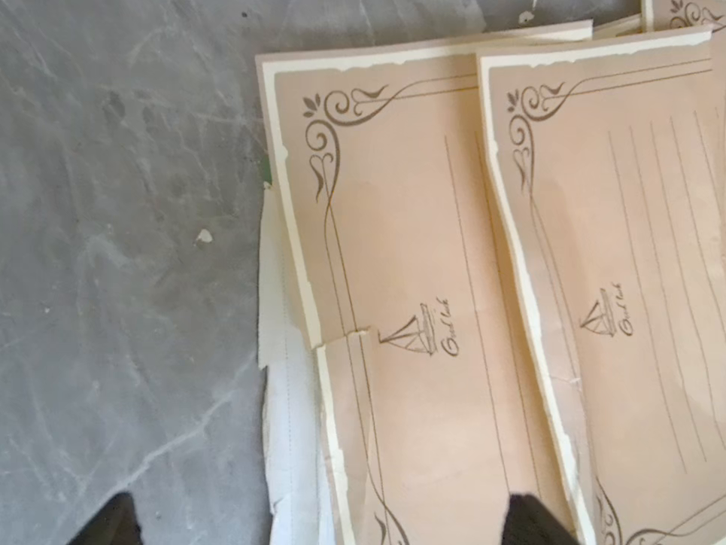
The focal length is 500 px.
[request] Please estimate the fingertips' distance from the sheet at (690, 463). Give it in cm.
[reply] 17.3
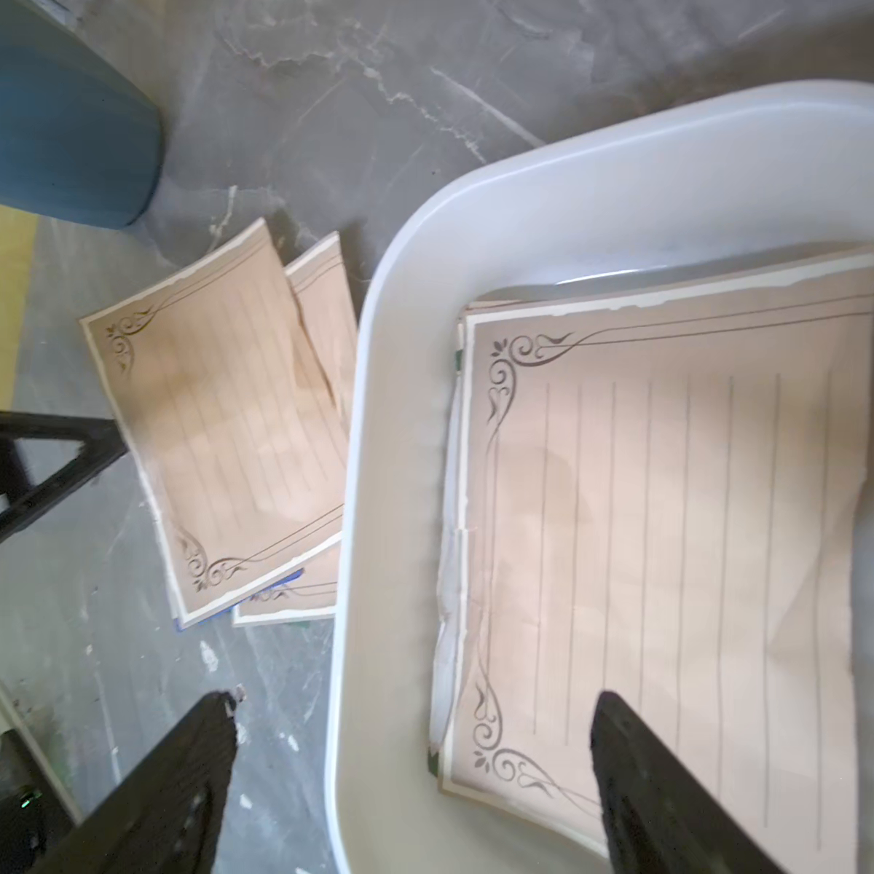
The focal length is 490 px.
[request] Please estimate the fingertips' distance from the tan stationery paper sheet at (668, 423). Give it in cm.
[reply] 12.9
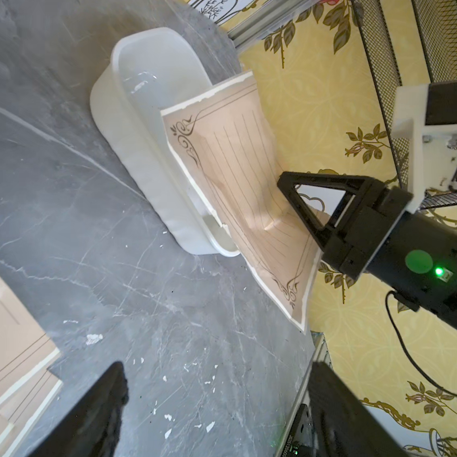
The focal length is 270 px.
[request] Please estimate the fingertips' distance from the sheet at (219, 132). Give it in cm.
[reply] 19.2
